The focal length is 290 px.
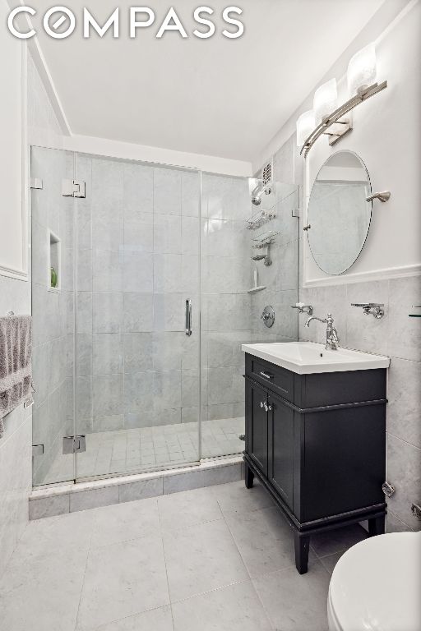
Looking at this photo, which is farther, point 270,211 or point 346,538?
point 270,211

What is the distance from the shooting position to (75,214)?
187cm

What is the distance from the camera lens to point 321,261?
1794mm

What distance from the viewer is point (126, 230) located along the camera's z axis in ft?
6.79

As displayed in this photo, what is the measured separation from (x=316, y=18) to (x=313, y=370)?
1.77m

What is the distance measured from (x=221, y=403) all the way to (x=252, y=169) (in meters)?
2.28

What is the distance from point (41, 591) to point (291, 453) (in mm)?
1144

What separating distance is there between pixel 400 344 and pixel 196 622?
4.35 ft

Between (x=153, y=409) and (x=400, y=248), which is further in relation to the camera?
(x=153, y=409)

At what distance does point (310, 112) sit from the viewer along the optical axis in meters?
1.76

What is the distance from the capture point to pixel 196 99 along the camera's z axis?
2029 mm

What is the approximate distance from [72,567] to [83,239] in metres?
1.77

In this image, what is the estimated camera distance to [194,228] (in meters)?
2.14

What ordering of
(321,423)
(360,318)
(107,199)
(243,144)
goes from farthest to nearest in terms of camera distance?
(243,144)
(107,199)
(360,318)
(321,423)

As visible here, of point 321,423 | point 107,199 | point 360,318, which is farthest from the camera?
point 107,199

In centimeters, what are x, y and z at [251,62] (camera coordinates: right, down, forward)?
(24, -151, 171)

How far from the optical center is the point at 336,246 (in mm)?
1665

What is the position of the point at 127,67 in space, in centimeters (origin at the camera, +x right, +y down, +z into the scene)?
(-51, -150, 174)

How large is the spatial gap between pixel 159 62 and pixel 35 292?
1.54m

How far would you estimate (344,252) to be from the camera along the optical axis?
1600 millimetres

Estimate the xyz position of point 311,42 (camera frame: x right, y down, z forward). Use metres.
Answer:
(0.56, -1.51, 1.59)

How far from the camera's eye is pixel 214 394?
221 centimetres
